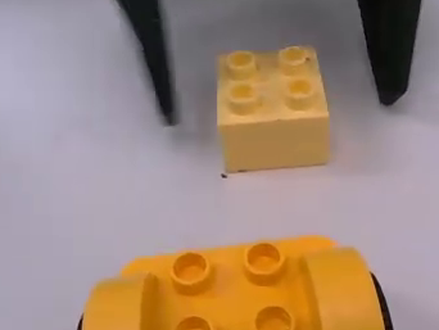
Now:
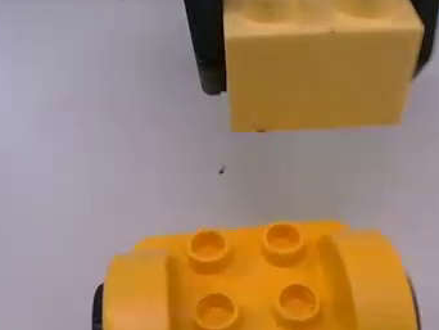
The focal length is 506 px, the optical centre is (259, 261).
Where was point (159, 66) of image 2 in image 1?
hidden
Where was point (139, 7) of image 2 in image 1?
hidden
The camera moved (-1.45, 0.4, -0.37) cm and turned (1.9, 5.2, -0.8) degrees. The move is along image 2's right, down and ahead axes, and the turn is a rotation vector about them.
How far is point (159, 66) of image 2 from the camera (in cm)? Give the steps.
Match in image 1: hidden, so can't triangulate
Estimated depth ~ 19.1 cm
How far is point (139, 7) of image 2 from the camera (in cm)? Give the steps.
Match in image 1: hidden, so can't triangulate
Estimated depth ~ 21.9 cm
